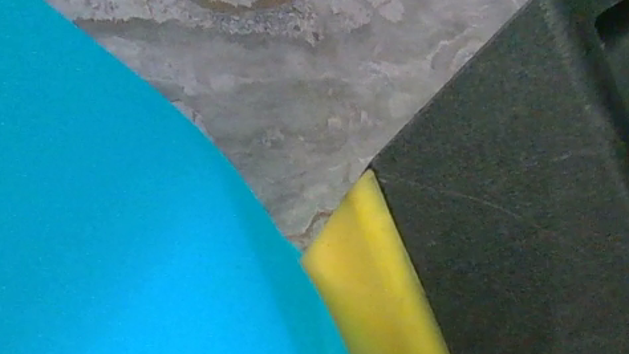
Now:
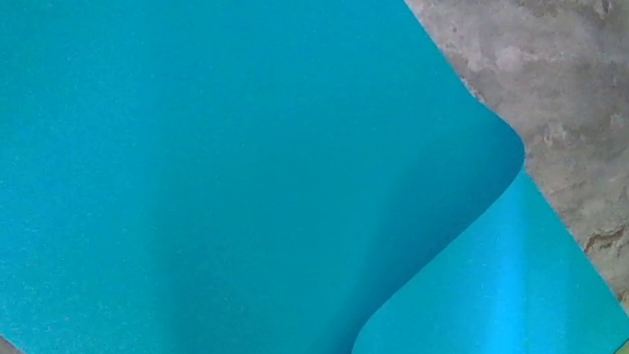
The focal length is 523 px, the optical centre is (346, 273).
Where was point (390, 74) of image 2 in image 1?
[104, 103]
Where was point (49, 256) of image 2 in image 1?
out of view
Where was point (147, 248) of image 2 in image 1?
out of view
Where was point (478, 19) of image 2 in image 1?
[192, 56]
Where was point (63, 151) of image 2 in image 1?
out of view
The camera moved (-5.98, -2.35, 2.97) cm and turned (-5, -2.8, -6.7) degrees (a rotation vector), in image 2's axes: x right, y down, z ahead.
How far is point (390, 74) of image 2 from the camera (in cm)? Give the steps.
In image 1: (104, 103)
Lens distortion: small
With the camera's turn undone = (104, 103) rotated by (5, 2.8, 6.7) degrees = (151, 29)
Shift in x = 151 − 390 = -239 px
Pixels from centre = 151 − 346 = -195 px
Depth = (focal length × move right − pixels from centre × move ahead) ÷ shift = (523 × (-5.98) − (-195) × 2.97) ÷ (-239) = (-3127.54 − (-579.15)) ÷ (-239) = -2548.39 ÷ (-239) = 10.7 cm
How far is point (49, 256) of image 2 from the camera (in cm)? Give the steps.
In image 1: out of view, so can't triangulate
Estimated depth ≈ 8.0 cm
